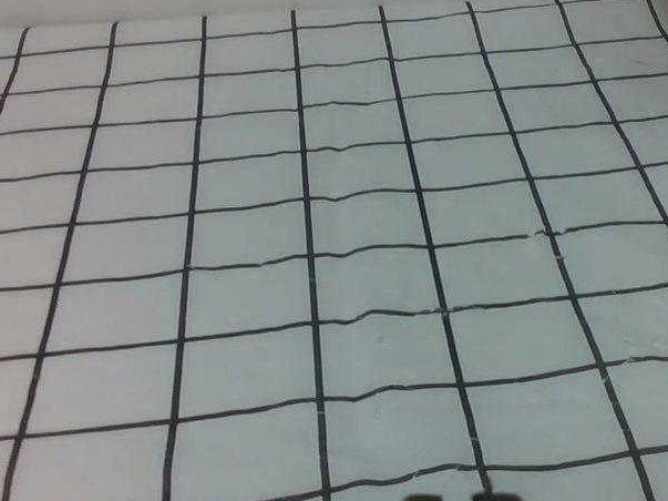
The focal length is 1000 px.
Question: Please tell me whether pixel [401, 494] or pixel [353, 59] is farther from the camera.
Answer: Pixel [353, 59] lies farther out.

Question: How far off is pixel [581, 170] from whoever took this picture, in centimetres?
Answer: 43.3 cm from the camera.

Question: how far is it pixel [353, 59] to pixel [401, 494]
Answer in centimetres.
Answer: Somewhere around 29.2 cm.

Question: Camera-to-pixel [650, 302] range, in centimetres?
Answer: Roughly 35.9 cm.

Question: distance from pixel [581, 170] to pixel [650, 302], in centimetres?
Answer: Looks like 9.2 cm.

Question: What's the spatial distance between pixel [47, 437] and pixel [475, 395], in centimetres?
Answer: 14.1 cm or so.

